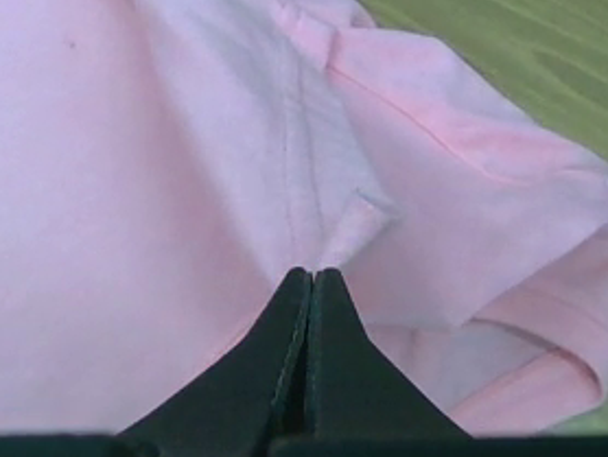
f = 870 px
### How far back from the lens is point (121, 27)? [meters] Answer in a sentence.
The camera is separated from point (121, 27) by 0.325 m.

### Which object has the greater depth, point (427, 147) or point (377, 392)? Answer in a sentence.
Ranking point (427, 147) and point (377, 392) by depth, the farther comes out as point (427, 147).

### camera to point (458, 412) distance pls
[meters] Answer in a sentence.
Looking through the camera, point (458, 412) is about 0.298 m away.

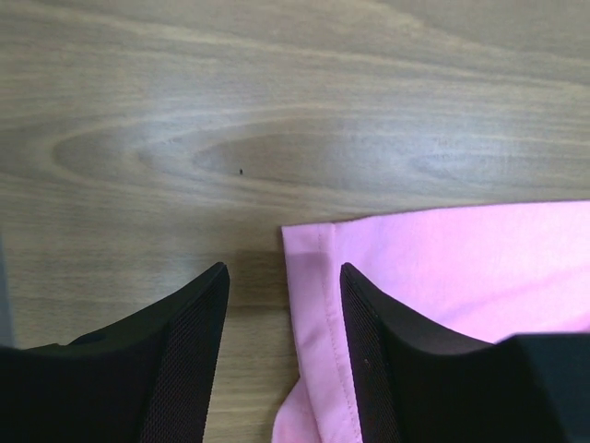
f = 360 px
### How far back from the lens is point (259, 44)? [meters] Answer in a sentence.
The camera is separated from point (259, 44) by 0.149 m.

### Which object has the greater depth, point (469, 224) or point (221, 82)? Answer in a sentence.
Ranking point (469, 224) and point (221, 82) by depth, the farther comes out as point (469, 224).

### camera to point (214, 82) distance pls
[meters] Answer in a sentence.
Looking through the camera, point (214, 82) is about 0.150 m away.

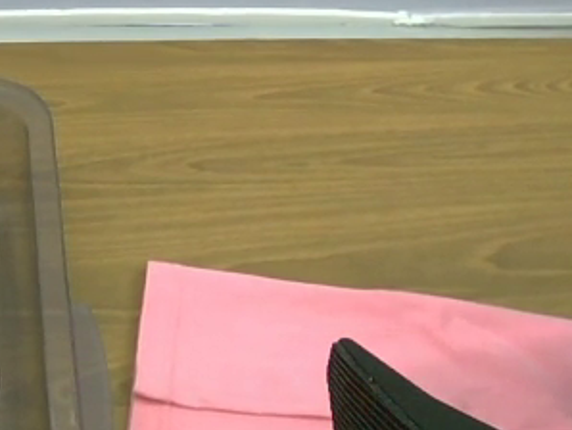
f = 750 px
### How far back from the lens is point (319, 409)? [meters] Answer in a sentence.
The camera is separated from point (319, 409) by 0.445 m.

### Which object has the greater depth, point (125, 290) or point (365, 45)? Answer in a sentence.
Ranking point (125, 290) and point (365, 45) by depth, the farther comes out as point (365, 45).

### camera to point (2, 358) distance pls
[meters] Answer in a sentence.
Looking through the camera, point (2, 358) is about 0.425 m away.

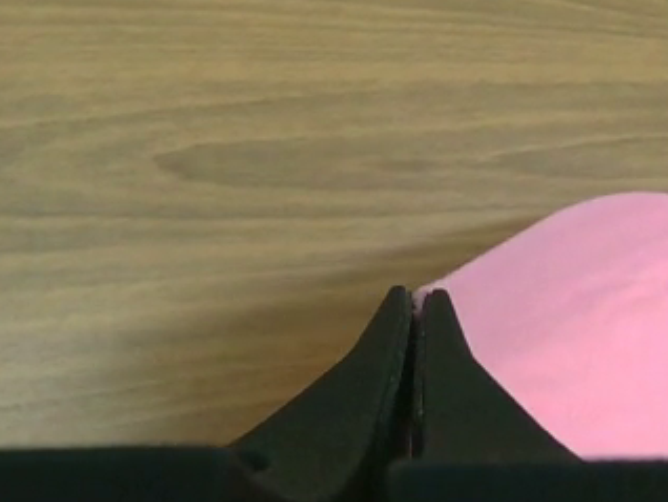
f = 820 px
### How far back from the lens is point (15, 76)? [meters] Answer in a sentence.
The camera is separated from point (15, 76) by 0.265 m.

### camera to point (469, 431) distance pls
[meters] Answer in a sentence.
Looking through the camera, point (469, 431) is about 0.083 m away.

